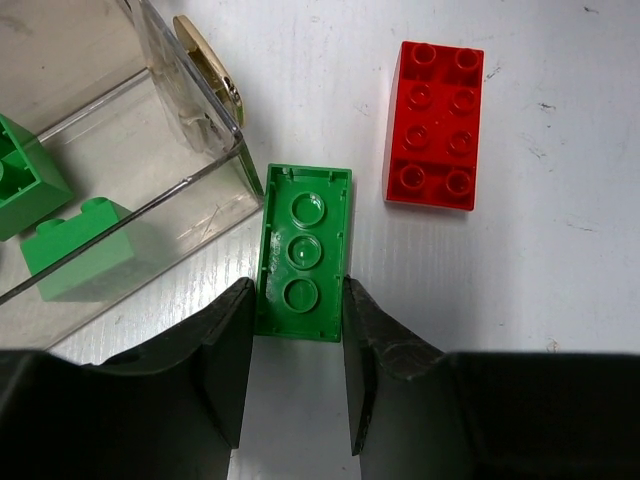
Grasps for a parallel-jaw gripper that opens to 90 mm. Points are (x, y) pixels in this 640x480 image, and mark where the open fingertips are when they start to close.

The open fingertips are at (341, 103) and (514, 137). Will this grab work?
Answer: Yes

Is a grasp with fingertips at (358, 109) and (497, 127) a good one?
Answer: Yes

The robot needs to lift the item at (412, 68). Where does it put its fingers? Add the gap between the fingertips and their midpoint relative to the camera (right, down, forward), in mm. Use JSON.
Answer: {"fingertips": [[359, 128], [493, 146]], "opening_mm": 54, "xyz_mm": [46, -43, 157]}

